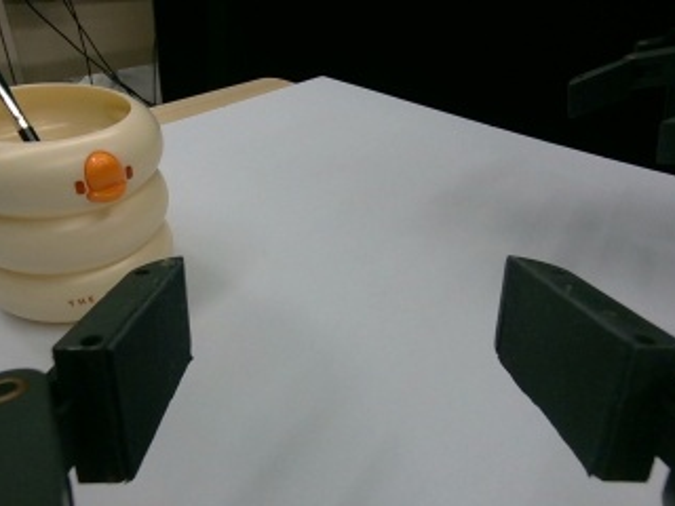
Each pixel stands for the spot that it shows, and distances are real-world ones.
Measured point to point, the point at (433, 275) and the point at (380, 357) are 87 millimeters apart.
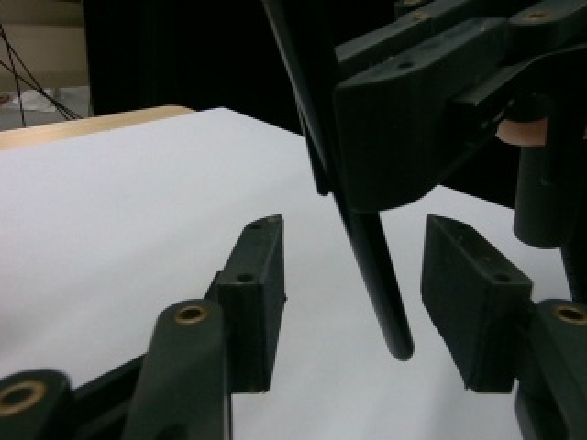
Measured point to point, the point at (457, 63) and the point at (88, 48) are 1494 millimeters apart.
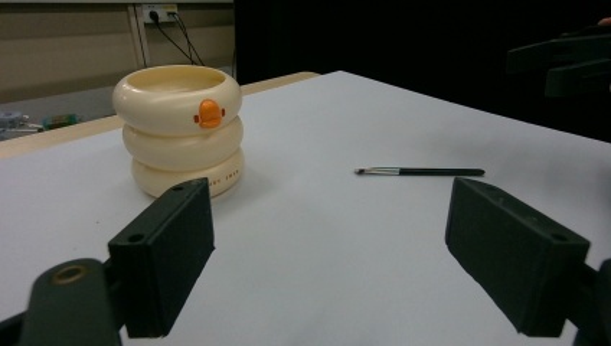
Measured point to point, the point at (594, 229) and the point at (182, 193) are 371 millimeters apart.
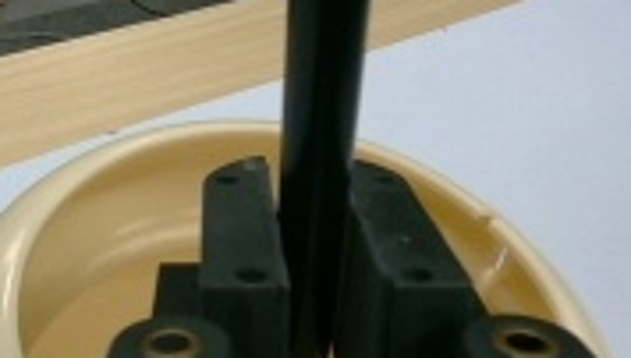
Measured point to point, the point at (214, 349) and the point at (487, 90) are 319 millimeters apart.
